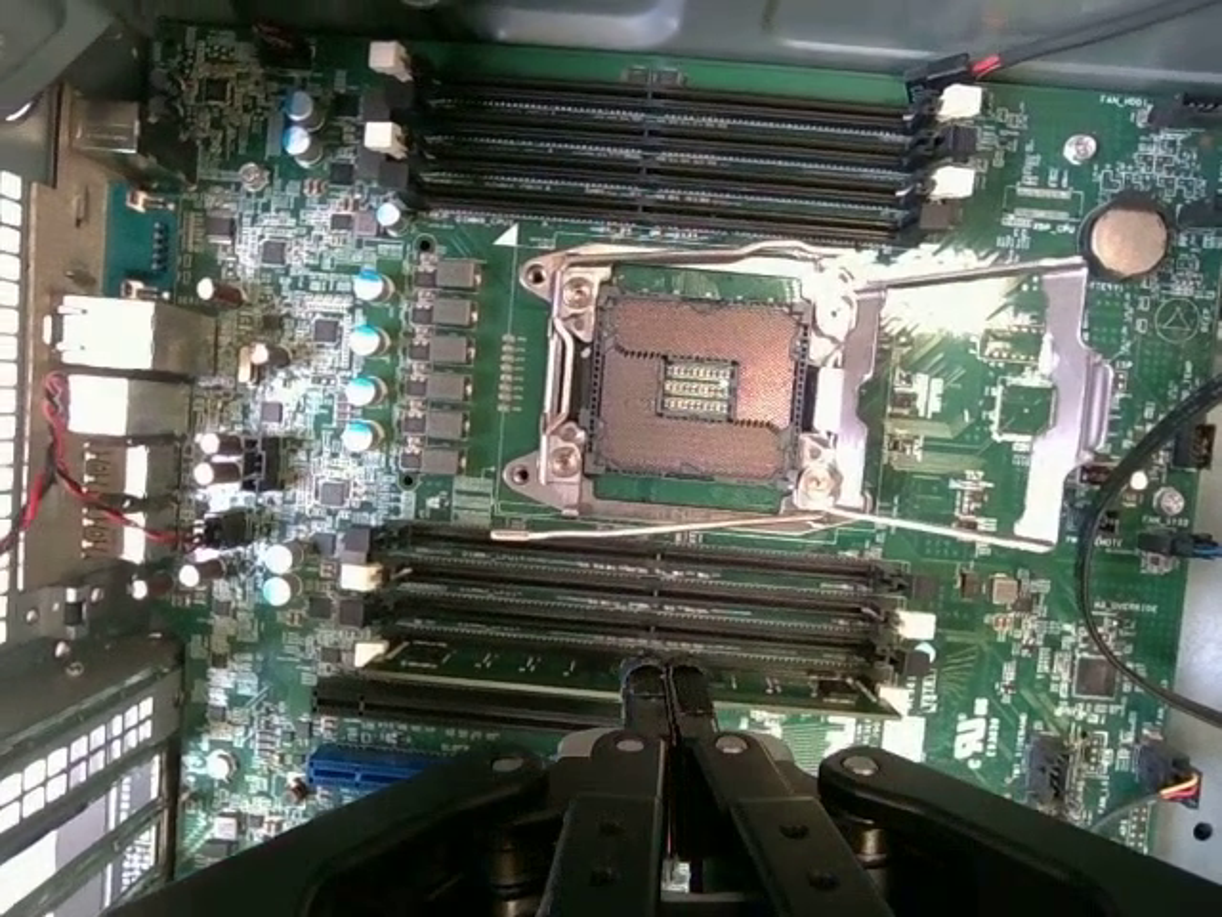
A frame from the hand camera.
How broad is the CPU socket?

0.058 meters

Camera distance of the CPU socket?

0.210 meters

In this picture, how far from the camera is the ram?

0.210 meters

